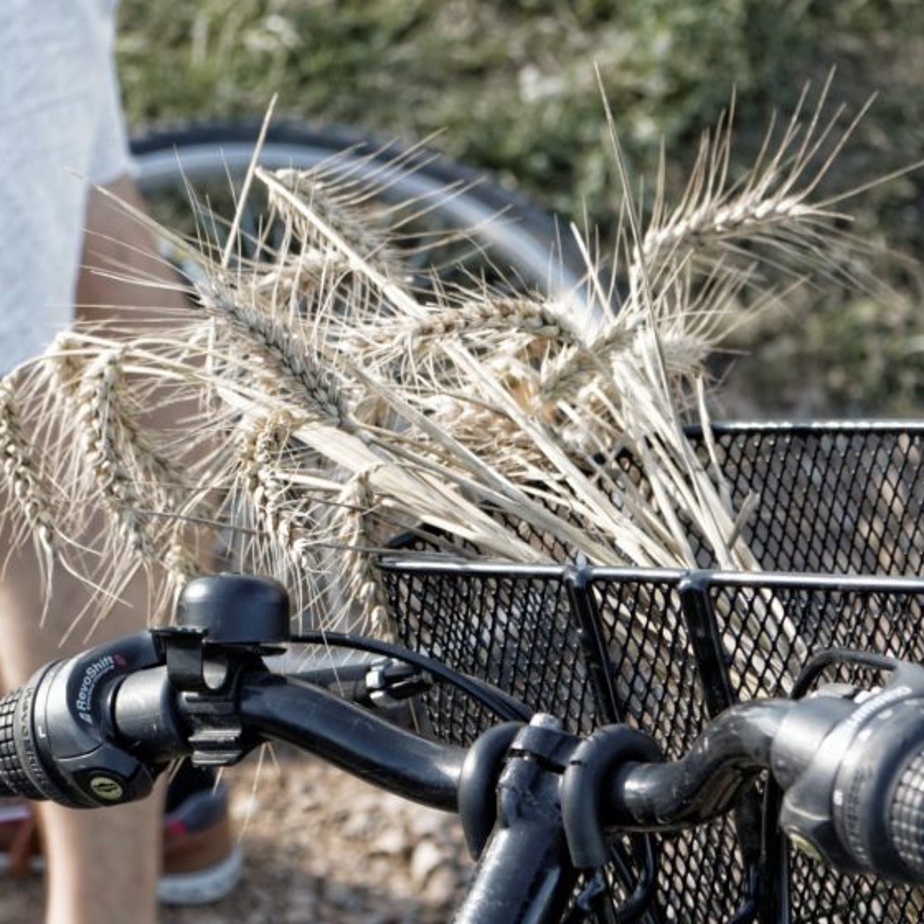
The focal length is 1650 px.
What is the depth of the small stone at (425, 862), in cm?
258.2
